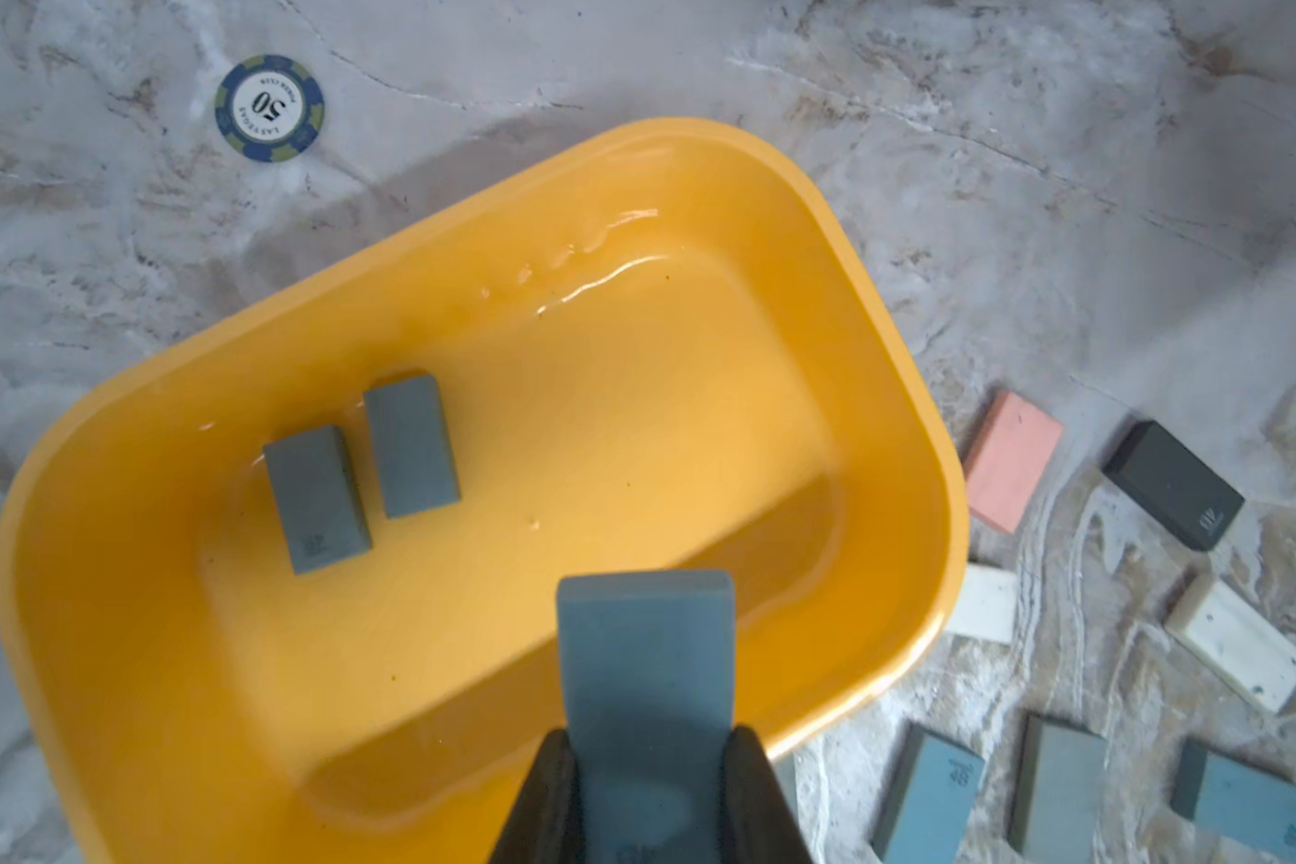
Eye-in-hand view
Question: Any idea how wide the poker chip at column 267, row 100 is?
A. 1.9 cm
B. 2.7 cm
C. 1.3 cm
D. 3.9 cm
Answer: D. 3.9 cm

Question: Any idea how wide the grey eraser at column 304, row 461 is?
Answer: 2.7 cm

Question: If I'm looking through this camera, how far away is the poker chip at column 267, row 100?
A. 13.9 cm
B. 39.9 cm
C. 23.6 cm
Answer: C. 23.6 cm

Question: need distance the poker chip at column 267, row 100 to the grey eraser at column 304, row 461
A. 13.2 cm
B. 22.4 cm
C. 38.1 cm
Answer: A. 13.2 cm

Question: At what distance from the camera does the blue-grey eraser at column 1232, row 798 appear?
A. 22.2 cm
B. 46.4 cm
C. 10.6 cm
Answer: A. 22.2 cm

